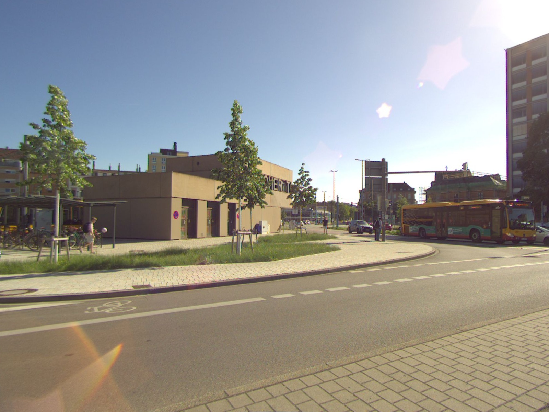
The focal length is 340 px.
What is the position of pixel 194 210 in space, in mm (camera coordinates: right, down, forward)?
(-6142, 312, 25833)

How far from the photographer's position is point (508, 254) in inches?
545

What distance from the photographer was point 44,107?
11.4 meters

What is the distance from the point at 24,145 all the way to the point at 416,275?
12584mm

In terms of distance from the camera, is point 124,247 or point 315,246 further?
point 124,247

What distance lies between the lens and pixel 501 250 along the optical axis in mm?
15500

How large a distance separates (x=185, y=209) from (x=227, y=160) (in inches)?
465

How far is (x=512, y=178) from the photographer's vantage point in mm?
71958

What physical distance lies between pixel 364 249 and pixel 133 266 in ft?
33.7

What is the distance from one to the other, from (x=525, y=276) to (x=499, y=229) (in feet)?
56.5

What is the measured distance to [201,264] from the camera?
417 inches

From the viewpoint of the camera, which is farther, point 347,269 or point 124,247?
point 124,247

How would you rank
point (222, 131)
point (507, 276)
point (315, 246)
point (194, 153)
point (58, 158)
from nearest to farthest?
point (507, 276) < point (58, 158) < point (222, 131) < point (315, 246) < point (194, 153)

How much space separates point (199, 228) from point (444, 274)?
20.3 metres

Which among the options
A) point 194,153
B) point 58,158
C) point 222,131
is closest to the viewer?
point 58,158

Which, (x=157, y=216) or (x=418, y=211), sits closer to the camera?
(x=157, y=216)

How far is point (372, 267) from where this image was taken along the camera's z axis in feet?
34.0

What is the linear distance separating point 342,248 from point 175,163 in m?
23.3

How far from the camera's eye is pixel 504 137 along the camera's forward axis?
73.5 m

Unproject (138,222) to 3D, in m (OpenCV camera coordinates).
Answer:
(-9.81, 1.14, 24.42)

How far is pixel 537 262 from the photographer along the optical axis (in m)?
11.2

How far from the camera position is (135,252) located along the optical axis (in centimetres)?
1505

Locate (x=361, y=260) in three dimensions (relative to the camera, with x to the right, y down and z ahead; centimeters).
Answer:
(285, 172, 1107)
